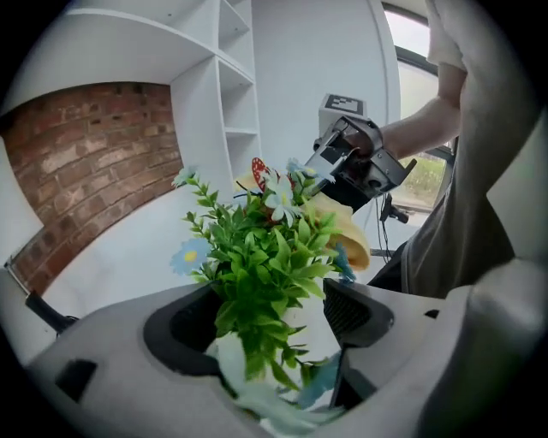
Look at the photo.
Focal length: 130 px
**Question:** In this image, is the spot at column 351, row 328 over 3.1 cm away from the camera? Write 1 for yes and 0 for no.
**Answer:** 1

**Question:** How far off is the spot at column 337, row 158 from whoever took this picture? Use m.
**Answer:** 0.129

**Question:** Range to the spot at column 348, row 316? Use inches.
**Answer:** 2.6

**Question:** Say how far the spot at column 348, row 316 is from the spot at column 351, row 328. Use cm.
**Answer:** 0.8

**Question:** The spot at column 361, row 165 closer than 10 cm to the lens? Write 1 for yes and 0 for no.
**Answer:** 0

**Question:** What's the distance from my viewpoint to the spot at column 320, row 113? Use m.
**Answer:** 0.139

